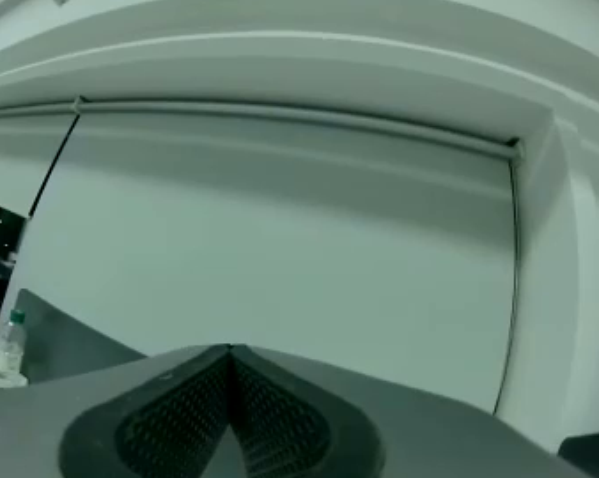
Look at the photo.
How far from the camera would you say the bottle at pixel <11, 344> is?
A. 27.8in
B. 57.8in
C. 6.4in
D. 13.4in
D
What's the 3D distance the bottle at pixel <11, 344> to the surface at <133, 105>?
A. 20.2in
B. 36.8in
C. 67.3in
D. 11.0in
B
Is the separation between the surface at <254, 363> and the camera under 5in?
A. Yes
B. No
A
How far is the surface at <4, 264> from me, looking through this camera?
A. 92.1in
B. 50.3in
C. 308.1in
D. 168.4in
B
Kindly provide the distance between the surface at <4, 264> and the surface at <210, 330>.
A. 114.4in
B. 40.4in
C. 57.2in
D. 80.9in
D
How far apart are the surface at <282, 333> and the surface at <254, 363> in real space, point to point?
A. 43.0in
B. 77.0in
C. 24.0in
D. 137.9in
C
Of the surface at <210, 330> and the surface at <321, 112>, is the latter farther from the camera?
A. Yes
B. No
A
The surface at <133, 105> closer than 80in to the lens?
A. Yes
B. No
A
